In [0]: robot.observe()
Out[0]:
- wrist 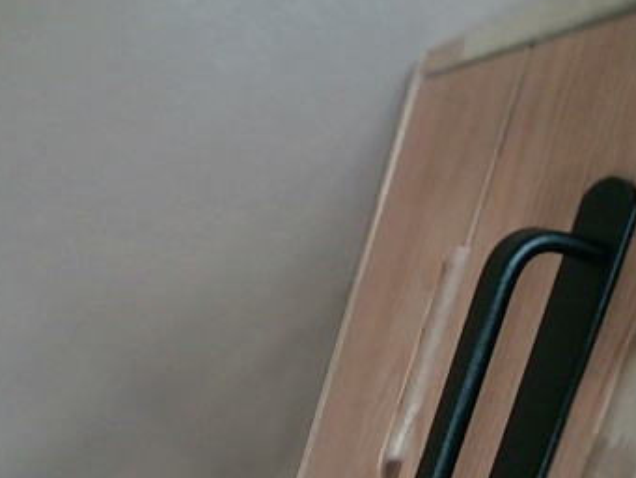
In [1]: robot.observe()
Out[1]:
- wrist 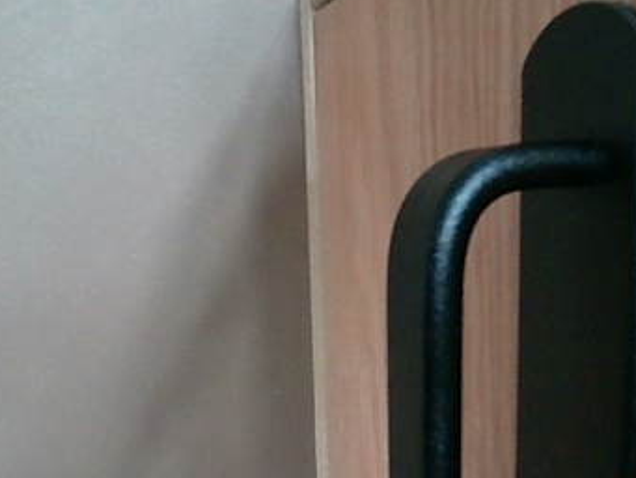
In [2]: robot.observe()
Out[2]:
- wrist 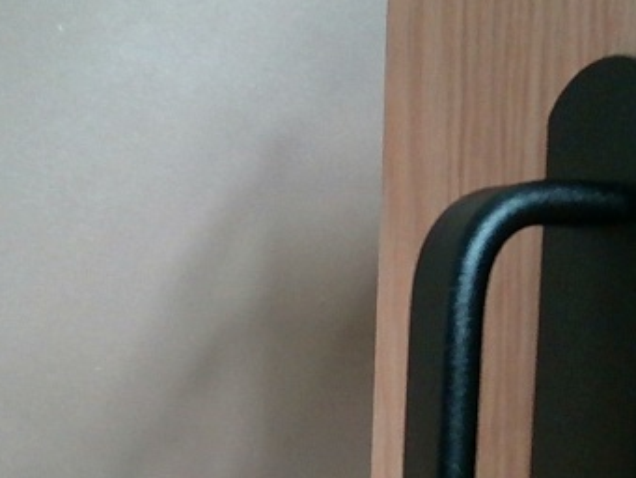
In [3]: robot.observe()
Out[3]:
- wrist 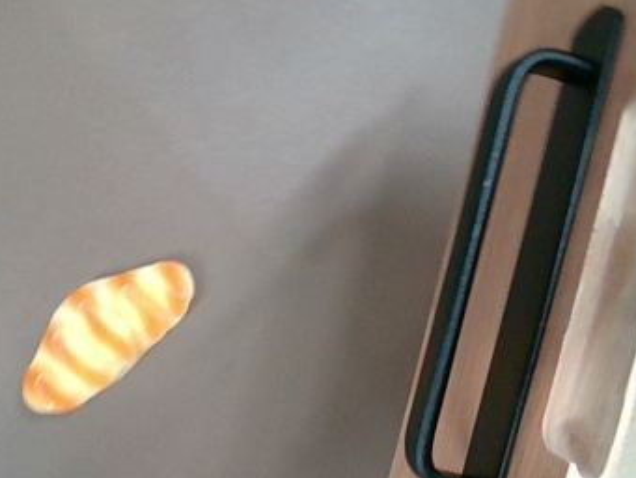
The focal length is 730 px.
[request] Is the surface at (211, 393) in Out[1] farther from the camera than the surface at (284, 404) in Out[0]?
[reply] nope
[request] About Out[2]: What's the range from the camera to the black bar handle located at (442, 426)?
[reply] 104 mm
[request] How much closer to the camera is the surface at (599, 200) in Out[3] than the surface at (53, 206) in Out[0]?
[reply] 190 mm
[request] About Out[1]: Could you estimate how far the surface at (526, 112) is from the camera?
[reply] 146 mm
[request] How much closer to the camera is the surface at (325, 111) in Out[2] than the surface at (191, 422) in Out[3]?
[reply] 121 mm
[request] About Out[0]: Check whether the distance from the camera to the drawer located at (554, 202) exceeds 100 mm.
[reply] yep
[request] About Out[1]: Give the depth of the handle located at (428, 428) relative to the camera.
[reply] 106 mm
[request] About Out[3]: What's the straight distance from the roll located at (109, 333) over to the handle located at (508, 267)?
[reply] 272 mm
